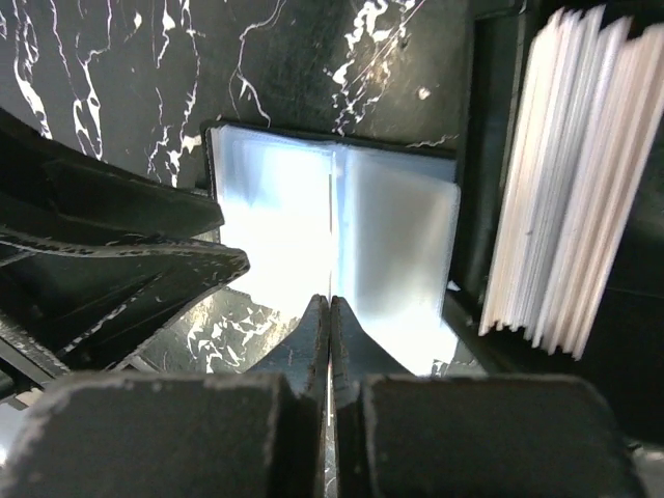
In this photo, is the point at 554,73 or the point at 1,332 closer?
the point at 554,73

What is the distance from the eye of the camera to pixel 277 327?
256 millimetres

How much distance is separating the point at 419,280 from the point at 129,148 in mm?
197

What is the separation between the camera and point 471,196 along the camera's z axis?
135 millimetres

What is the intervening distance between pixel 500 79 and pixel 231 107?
0.136 meters

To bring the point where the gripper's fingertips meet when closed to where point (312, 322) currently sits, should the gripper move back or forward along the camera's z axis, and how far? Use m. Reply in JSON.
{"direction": "back", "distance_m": 0.036}

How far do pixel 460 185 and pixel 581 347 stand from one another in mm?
61

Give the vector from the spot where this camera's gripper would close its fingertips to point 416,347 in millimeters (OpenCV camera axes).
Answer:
(39, 24, 38)

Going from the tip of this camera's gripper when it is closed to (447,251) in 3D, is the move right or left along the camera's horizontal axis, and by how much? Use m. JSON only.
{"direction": "right", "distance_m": 0.043}

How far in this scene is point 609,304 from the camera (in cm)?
14.9

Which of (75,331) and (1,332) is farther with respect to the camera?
(75,331)

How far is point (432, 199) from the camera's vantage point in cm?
15.0

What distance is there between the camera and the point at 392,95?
16.7cm

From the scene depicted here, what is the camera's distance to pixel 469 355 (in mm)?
199

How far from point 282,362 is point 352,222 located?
10.5 cm

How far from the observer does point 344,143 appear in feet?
0.601

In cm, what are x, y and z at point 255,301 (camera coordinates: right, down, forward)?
(-4.9, 2.9, 24.9)

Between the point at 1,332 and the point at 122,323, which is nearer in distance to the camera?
the point at 1,332

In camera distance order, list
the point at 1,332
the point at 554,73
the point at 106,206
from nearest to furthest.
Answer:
the point at 554,73 → the point at 1,332 → the point at 106,206

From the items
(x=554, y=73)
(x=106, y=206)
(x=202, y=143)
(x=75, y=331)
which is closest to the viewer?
(x=554, y=73)

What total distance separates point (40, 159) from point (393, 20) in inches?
5.61

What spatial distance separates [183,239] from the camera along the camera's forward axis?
16.0cm

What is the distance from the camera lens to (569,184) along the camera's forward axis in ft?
0.330

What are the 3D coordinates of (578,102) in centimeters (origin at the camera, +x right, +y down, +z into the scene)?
(5.6, -3.5, 9.2)

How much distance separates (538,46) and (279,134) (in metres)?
0.128

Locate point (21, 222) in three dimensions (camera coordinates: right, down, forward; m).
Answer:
(-0.088, -0.009, 0.113)

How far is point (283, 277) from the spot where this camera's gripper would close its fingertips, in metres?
0.078
